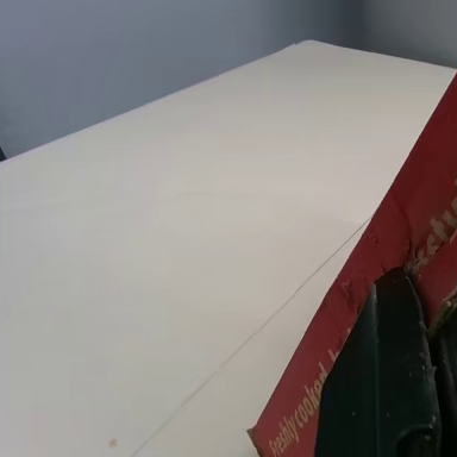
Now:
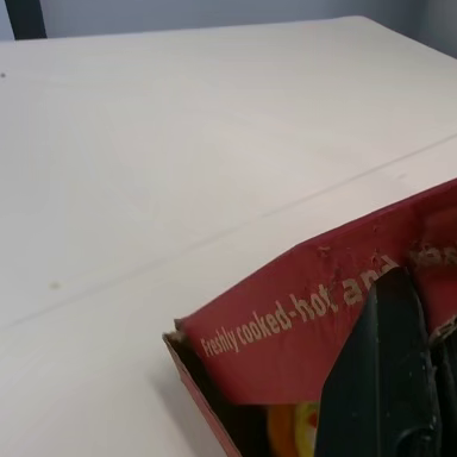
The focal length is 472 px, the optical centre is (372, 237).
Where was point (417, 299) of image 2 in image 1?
on the gripper
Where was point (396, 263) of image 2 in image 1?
on the gripper
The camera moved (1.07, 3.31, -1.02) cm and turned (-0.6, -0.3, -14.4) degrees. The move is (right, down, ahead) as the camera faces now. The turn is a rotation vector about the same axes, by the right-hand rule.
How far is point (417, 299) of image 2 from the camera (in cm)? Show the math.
In image 1: it moves with the camera, so can't triangulate
Estimated depth ≈ 7.5 cm
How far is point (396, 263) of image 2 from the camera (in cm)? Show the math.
In image 1: it moves with the camera, so can't triangulate
Estimated depth ≈ 9.5 cm
